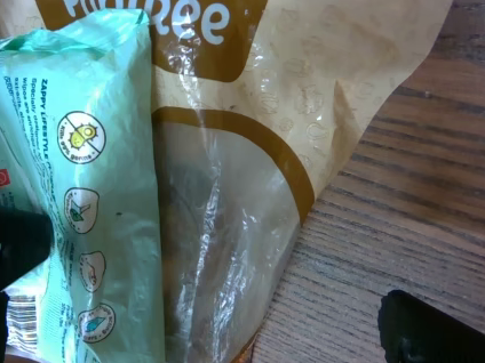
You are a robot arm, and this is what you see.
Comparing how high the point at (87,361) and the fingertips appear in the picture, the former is lower.
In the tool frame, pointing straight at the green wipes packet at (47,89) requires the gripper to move up.
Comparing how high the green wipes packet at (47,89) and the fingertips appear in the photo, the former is higher.
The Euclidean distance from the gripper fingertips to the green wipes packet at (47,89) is 7.0 cm.
